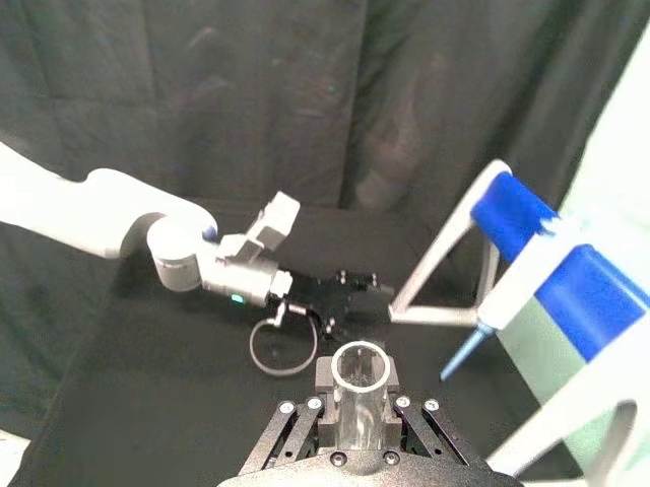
Is pixel [115, 338] at less than 230 mm from the camera?
(A) Yes (B) No
(B)
Can you measure pixel [238, 118] to pixel [437, 370]?
(A) 381 mm (B) 580 mm
(B)
What's the range from the camera to pixel [132, 390]?
(A) 113 mm (B) 467 mm (C) 229 mm (D) 949 mm
(B)
Check whether the distance from the camera to pixel [130, 423] exceeds 800 mm.
(A) No (B) Yes
(A)
How far away does pixel [238, 118] sit from the point where this was shot?
(A) 780 mm (B) 1346 mm
(A)
Of pixel [477, 144] and pixel [437, 370], which is a longer way from the camera?
(A) pixel [437, 370] (B) pixel [477, 144]
(B)
how far is it pixel [132, 390] to pixel [115, 338]
(A) 52 mm (B) 31 mm (C) 88 mm (D) 150 mm
(C)
What's the range from the camera to pixel [570, 67]?
(A) 1256 mm (B) 2121 mm (C) 3581 mm (D) 744 mm
(D)
